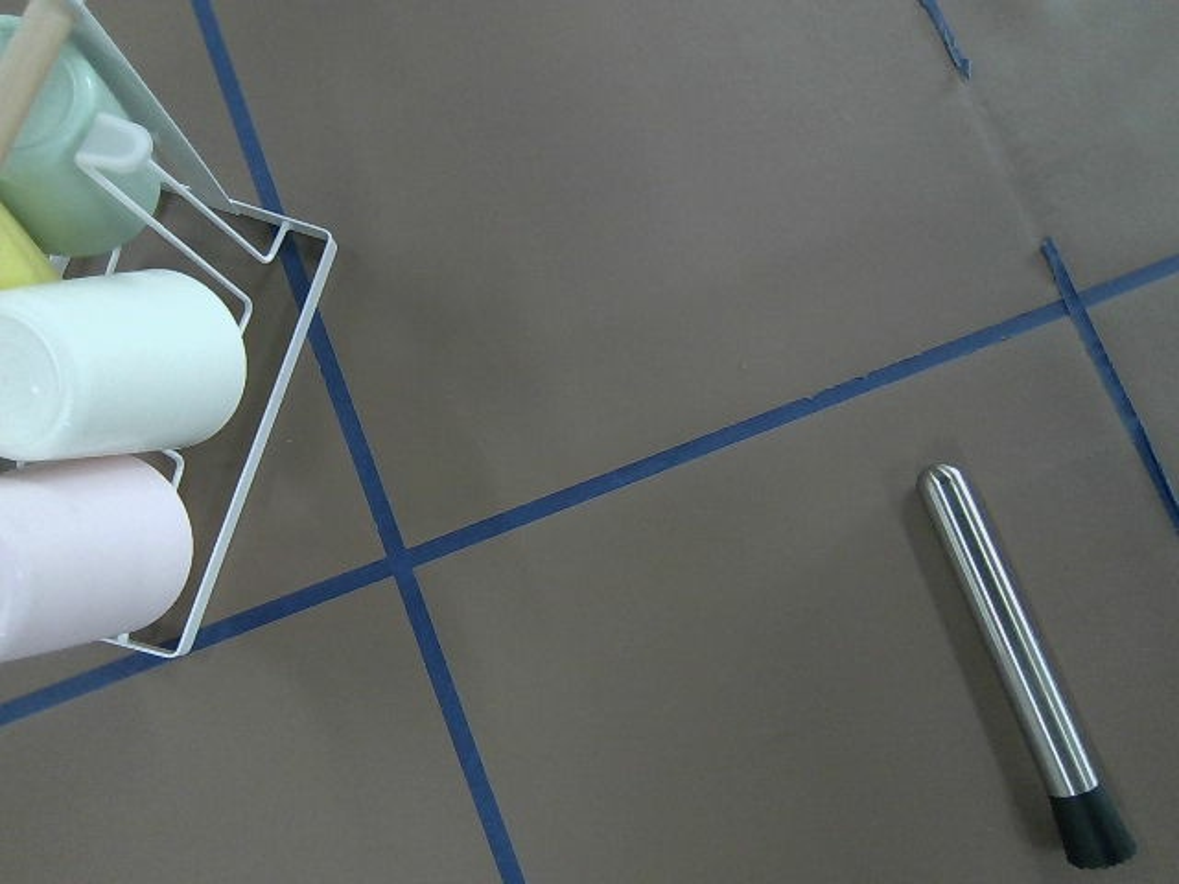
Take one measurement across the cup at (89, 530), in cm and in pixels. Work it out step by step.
Physical span ~ 6.6 cm
Endpoints: (83, 460), (100, 638)
Apparent span = sqrt((100 - 83)**2 + (638 - 460)**2) = 179 px
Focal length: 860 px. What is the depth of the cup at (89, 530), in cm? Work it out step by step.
Depth = focal length * physical span / apparent span = 860 * 6.6 / 179 = 31.7 cm
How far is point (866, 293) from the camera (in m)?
0.48
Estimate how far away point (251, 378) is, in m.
0.45
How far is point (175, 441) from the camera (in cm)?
34.1
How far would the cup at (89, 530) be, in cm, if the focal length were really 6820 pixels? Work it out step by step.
Depth = focal length * physical span / apparent span = 6820 * 6.6 / 179 = 251.5 cm
